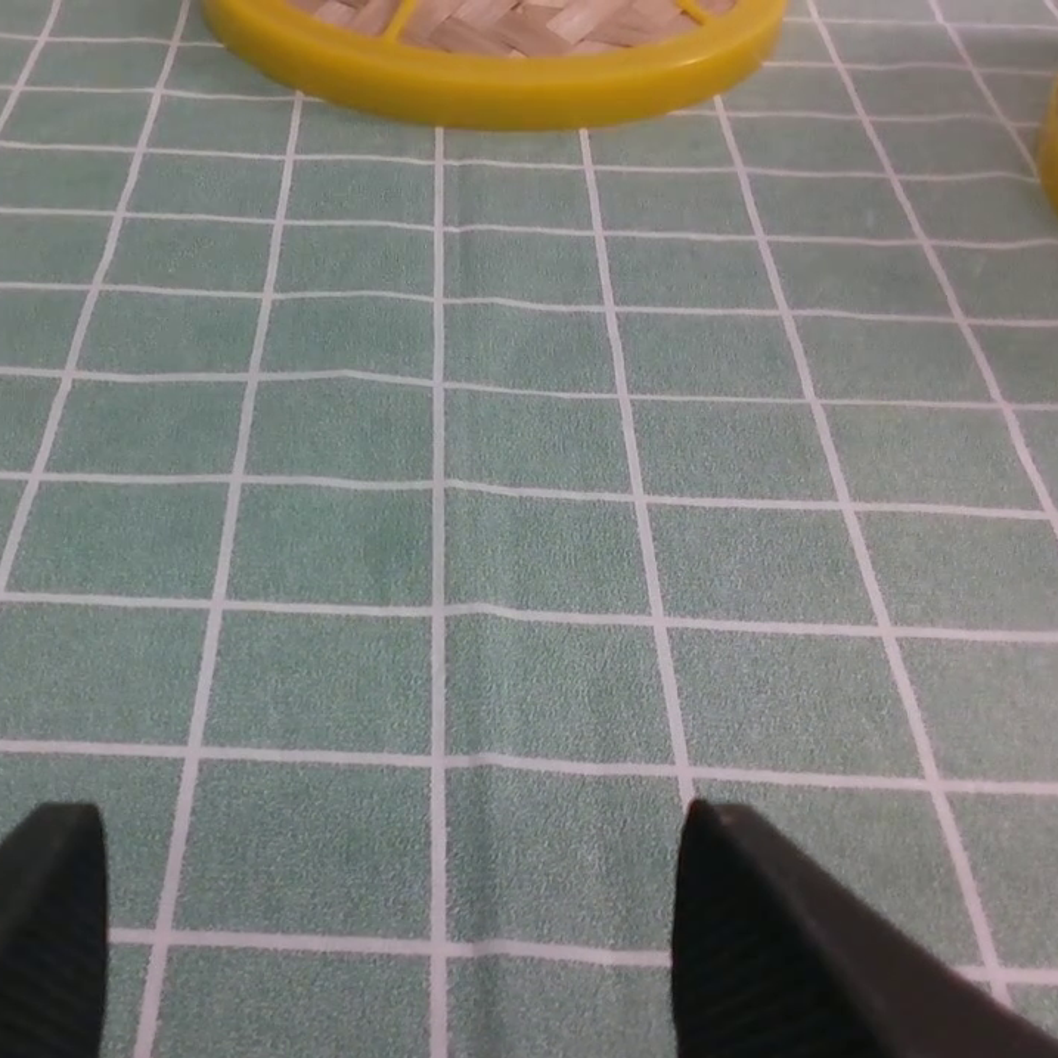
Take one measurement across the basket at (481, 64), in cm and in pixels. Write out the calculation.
Actual size ≈ 18.1 cm
Opposite edges: (254, 64), (759, 64)
Apparent size = 759 − 254 = 505 px
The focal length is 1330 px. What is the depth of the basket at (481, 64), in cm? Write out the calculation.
Distance = focal length × actual size / apparent size = 1330 × 18.1 / 505 = 47.7 cm
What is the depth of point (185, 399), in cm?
35.1
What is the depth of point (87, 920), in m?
0.112
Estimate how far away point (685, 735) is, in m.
0.278
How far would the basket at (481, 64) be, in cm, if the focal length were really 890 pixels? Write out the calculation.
Distance = focal length × actual size / apparent size = 890 × 18.1 / 505 = 31.9 cm
